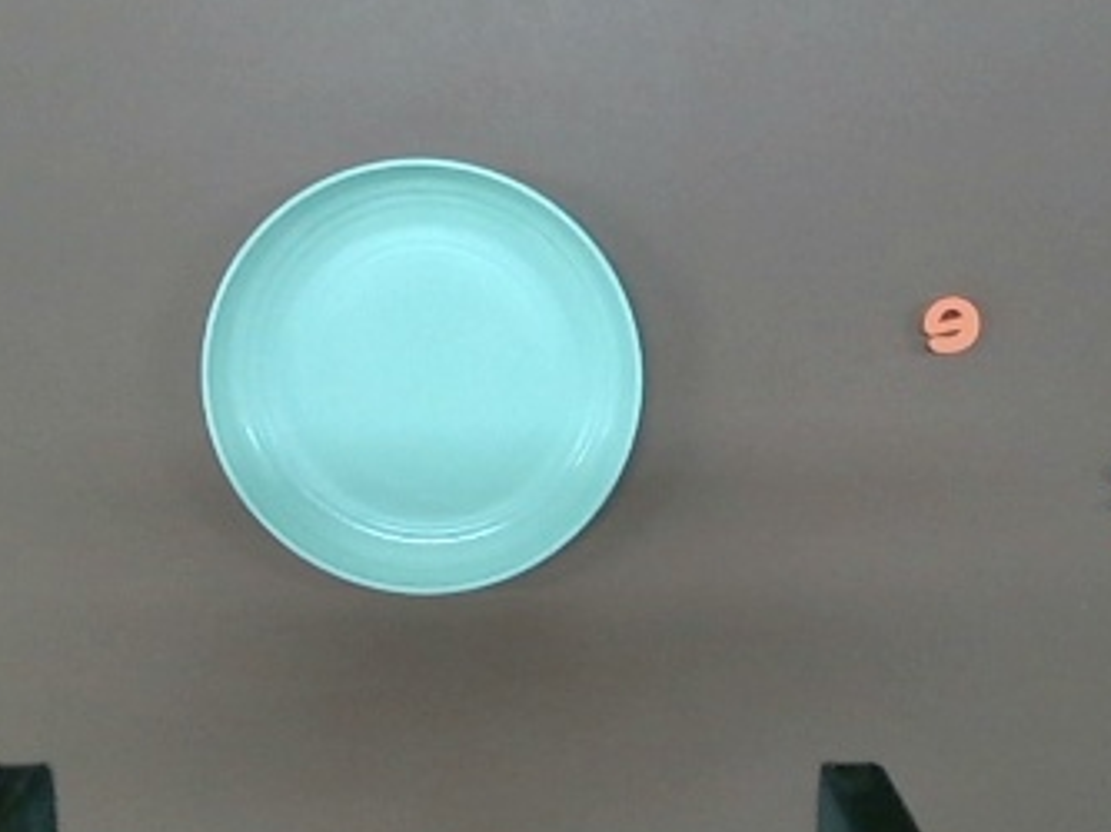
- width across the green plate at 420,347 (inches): 7.7
